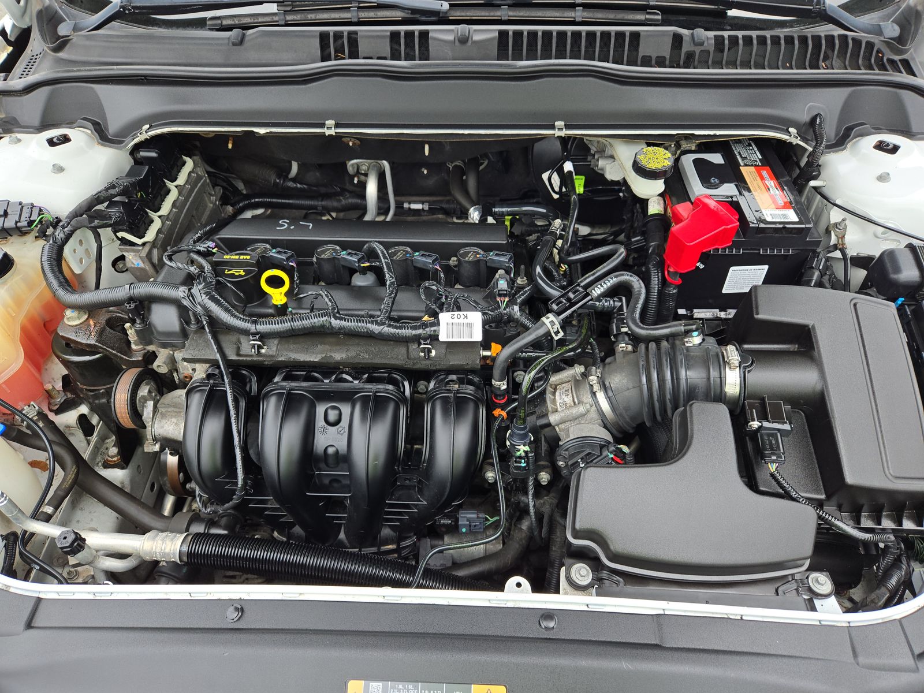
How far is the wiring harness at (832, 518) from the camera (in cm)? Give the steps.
Edges: (769, 469), (893, 543)
Actual size ~ 13.5 cm
Apparent size = sqrt((893 - 769)**2 + (543 - 469)**2) = 144 px
Focal length ~ 610 px
Distance = focal length * actual size / apparent size = 610 * 13.5 / 144 = 57.2 cm
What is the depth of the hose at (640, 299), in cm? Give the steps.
Edges: (607, 276), (681, 335)
Actual size ~ 11.1 cm
Apparent size = sqrt((681 - 607)**2 + (335 - 276)**2) = 95 px
Distance = focal length * actual size / apparent size = 610 * 11.1 / 95 = 71.3 cm
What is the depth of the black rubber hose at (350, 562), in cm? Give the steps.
Edges: (181, 546), (489, 587)
Actual size ~ 32.4 cm
Apparent size = sqrt((489 - 181)**2 + (587 - 546)**2) = 311 px
Distance = focal length * actual size / apparent size = 610 * 32.4 / 311 = 63.5 cm
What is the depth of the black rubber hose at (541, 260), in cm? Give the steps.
Edges: (552, 221), (554, 298)
Actual size ~ 10.2 cm
Apparent size = sqrt((554 - 552)**2 + (298 - 221)**2) = 77 px
Distance = focal length * actual size / apparent size = 610 * 10.2 / 77 = 80.8 cm
